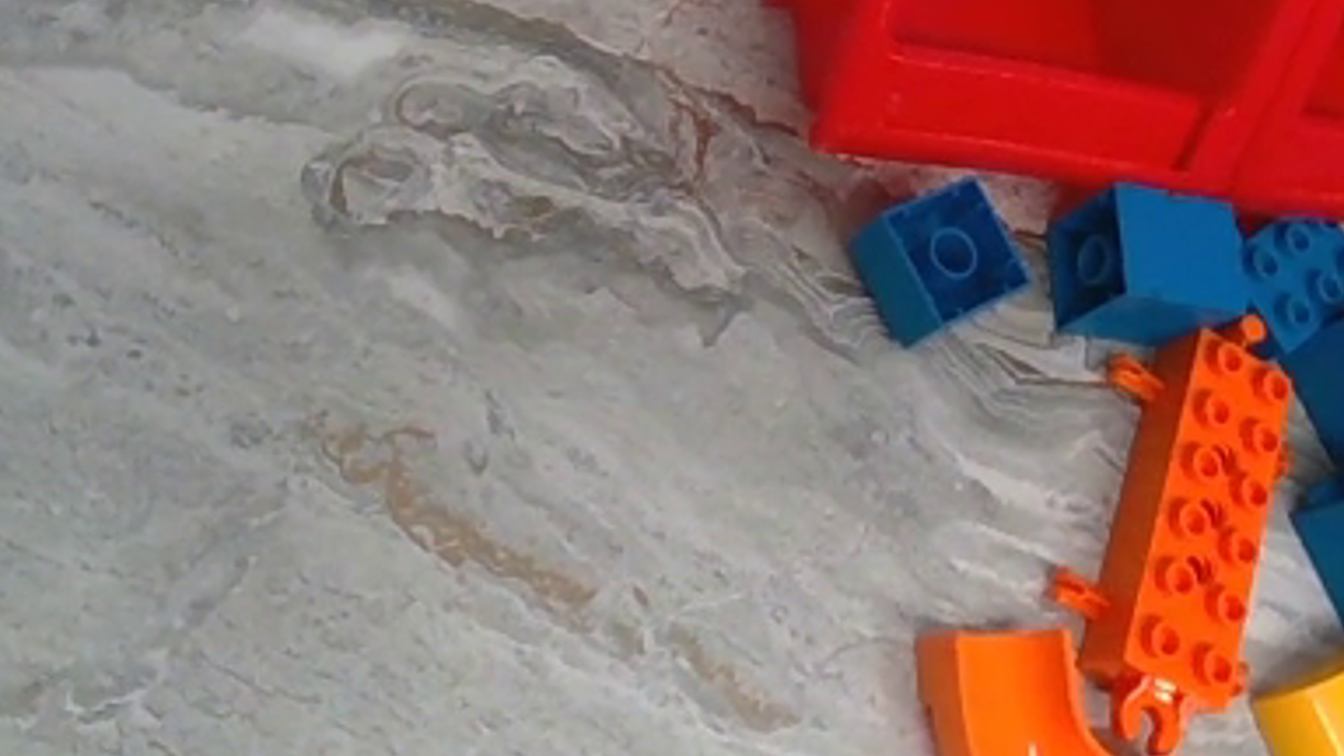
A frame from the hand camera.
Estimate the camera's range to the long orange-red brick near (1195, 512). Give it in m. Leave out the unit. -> 0.34
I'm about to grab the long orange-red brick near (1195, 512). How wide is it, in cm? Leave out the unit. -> 4
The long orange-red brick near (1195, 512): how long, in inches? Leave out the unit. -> 4
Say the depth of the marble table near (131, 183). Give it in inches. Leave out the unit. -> 11
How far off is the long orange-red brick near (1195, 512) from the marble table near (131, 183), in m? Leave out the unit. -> 0.26
